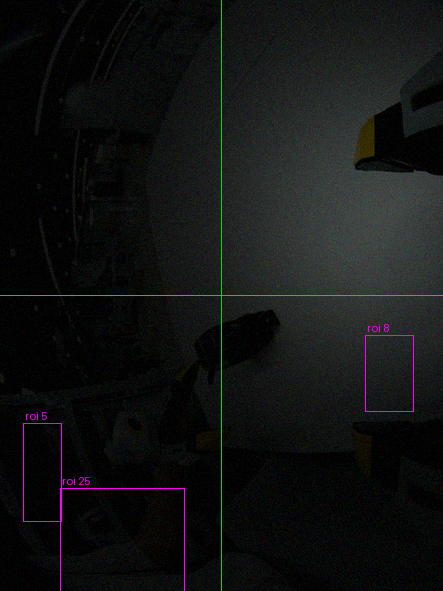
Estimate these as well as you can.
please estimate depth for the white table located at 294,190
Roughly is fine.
219mm
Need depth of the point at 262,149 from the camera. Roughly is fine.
249mm
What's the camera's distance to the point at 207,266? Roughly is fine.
434mm
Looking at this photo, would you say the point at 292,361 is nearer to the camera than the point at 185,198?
Yes
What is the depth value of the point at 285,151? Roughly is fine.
217mm
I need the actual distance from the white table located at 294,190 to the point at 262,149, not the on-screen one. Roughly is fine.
89mm
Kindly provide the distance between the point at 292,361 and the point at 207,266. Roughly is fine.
248mm
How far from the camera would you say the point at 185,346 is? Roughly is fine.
614mm
